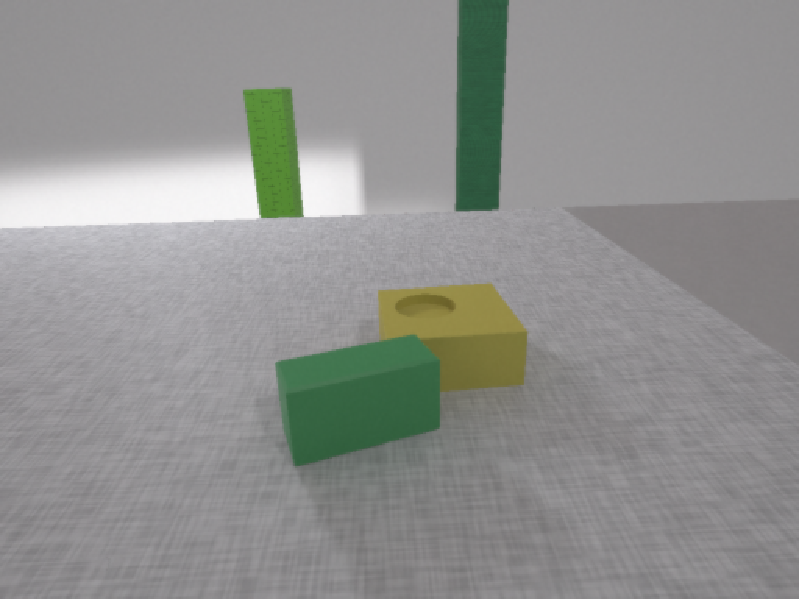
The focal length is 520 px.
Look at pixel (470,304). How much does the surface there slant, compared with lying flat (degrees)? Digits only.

0

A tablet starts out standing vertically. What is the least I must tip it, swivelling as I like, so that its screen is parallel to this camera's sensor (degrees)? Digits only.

22

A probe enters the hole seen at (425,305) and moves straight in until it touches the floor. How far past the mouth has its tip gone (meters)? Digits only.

0.006

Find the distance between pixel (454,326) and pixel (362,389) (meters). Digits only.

0.074

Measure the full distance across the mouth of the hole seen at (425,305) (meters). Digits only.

0.035

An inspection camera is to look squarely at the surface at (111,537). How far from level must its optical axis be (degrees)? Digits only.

90

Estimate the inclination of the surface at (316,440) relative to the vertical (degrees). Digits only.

0

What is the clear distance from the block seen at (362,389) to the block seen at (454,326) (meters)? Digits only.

0.007

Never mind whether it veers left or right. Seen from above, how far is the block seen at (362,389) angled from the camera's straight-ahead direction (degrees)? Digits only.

69

